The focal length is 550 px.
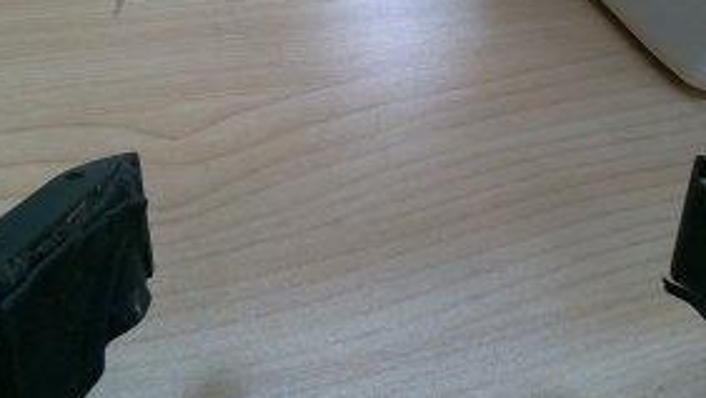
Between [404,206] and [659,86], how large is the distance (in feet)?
0.34

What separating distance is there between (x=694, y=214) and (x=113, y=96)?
15.9cm

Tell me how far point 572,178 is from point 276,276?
0.09m

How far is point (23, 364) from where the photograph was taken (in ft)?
0.20

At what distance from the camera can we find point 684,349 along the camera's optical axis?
12.3cm

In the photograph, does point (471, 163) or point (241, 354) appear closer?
point (241, 354)

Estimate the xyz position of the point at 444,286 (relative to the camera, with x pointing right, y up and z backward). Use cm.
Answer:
(2.2, -2.1, -13.2)

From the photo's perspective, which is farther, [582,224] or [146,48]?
[146,48]

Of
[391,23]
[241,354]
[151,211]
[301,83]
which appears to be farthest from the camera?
[391,23]

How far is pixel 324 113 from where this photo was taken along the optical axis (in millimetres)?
168

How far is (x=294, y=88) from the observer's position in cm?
17.4

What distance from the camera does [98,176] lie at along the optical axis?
0.08 m

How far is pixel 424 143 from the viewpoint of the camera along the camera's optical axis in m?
0.16

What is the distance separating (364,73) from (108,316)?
123mm

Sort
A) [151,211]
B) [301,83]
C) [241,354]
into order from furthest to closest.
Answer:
[301,83]
[151,211]
[241,354]

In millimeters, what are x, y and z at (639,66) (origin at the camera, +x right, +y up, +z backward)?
(100, 46, -185)

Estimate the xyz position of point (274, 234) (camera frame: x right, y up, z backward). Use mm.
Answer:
(-20, -9, -140)

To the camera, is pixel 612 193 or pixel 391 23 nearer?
pixel 612 193

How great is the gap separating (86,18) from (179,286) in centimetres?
12.2

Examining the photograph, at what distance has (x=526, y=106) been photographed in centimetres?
17.2

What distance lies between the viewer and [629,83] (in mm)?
180

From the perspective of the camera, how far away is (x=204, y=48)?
186mm
